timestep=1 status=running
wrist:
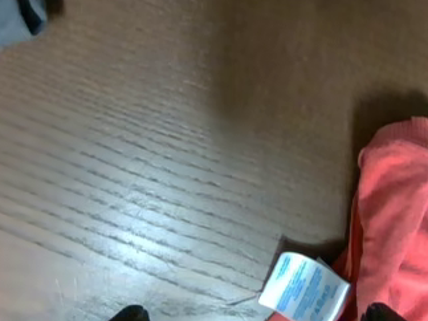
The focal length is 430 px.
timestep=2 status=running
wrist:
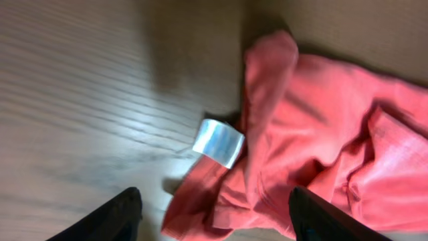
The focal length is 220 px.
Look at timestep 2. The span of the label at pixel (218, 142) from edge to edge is 37 millimeters.
